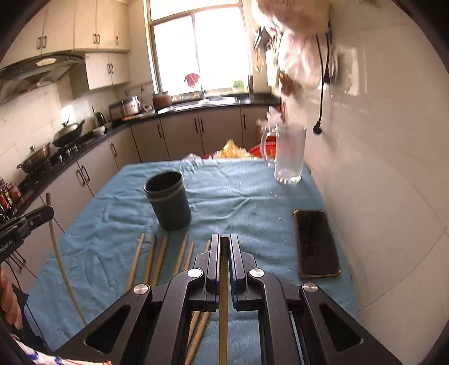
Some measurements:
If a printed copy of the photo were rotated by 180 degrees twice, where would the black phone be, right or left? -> right
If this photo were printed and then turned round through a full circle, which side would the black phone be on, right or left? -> right
